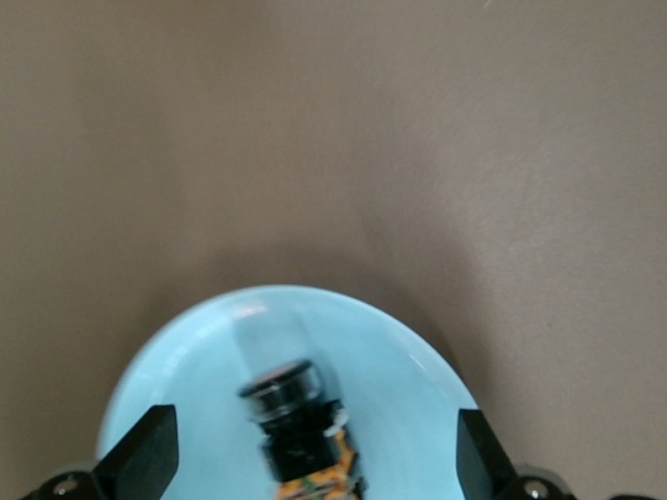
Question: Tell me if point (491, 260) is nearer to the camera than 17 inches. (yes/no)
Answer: Yes

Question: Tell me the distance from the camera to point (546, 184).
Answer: 8.1 inches

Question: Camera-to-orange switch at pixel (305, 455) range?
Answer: 7.6 inches

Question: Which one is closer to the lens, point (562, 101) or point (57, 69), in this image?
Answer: Point (562, 101)

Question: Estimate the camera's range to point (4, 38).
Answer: 10.4 inches

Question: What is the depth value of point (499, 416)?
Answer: 8.3 inches

